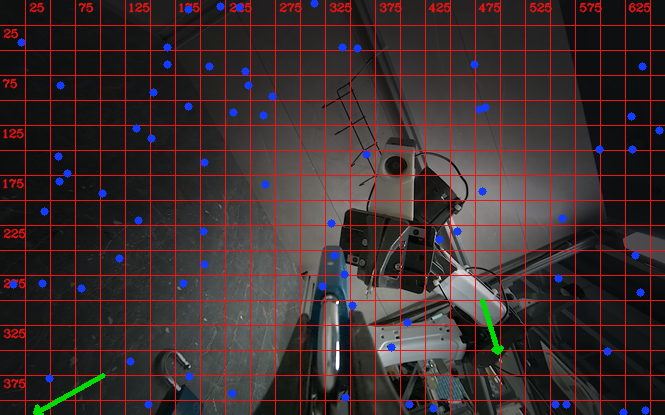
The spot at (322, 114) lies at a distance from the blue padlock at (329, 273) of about 629 mm.
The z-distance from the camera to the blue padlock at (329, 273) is 89 mm.
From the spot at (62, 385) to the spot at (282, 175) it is 566 mm.
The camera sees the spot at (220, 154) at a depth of 572 mm.
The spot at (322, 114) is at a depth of 666 mm.
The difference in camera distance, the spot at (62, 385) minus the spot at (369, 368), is 118 mm.
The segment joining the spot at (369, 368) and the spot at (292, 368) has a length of 20 mm.
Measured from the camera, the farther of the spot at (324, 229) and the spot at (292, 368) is the spot at (324, 229).
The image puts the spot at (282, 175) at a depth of 708 mm.
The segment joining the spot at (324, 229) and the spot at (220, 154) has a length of 362 mm.
